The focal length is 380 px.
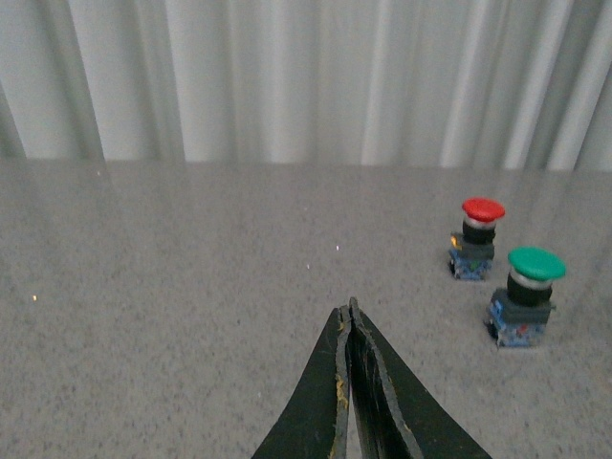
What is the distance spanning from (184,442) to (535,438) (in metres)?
0.22

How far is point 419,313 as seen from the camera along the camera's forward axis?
1.103ft

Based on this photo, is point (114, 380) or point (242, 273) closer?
point (114, 380)

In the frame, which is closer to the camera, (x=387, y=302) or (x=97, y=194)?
(x=387, y=302)

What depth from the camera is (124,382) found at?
0.875ft

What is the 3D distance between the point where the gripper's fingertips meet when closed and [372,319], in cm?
23.7

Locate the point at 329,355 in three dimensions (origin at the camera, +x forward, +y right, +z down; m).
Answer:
(0.078, 0.005, 0.025)

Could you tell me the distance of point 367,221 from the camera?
1.604 feet

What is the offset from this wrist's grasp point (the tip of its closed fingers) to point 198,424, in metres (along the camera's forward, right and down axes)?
(0.139, -0.077, 0.098)

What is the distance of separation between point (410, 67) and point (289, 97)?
0.670ft

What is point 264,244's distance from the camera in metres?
0.44

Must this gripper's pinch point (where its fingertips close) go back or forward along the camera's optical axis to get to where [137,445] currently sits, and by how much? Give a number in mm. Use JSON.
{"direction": "forward", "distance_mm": 126}

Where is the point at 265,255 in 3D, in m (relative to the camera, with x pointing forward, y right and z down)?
(0.415, -0.044, 0.022)

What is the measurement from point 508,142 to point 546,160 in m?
0.09

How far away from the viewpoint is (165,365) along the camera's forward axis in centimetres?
28.1

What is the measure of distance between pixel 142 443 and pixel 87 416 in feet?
0.15

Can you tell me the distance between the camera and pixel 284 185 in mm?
594

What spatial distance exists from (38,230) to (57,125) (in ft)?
1.05

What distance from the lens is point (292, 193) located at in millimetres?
567

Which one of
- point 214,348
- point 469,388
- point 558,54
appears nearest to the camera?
point 469,388

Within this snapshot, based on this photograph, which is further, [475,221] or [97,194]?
[97,194]

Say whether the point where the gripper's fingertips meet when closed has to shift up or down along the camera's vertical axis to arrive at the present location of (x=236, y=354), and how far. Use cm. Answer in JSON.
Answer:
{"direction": "down", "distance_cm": 7.0}

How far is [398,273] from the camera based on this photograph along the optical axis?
1.269ft

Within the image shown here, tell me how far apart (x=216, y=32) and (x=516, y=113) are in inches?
20.38

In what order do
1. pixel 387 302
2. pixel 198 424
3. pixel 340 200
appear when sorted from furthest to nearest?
pixel 340 200
pixel 387 302
pixel 198 424

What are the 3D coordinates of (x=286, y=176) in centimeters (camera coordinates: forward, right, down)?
(63.3, -3.2, -9.7)

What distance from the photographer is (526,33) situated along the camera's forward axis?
592 mm
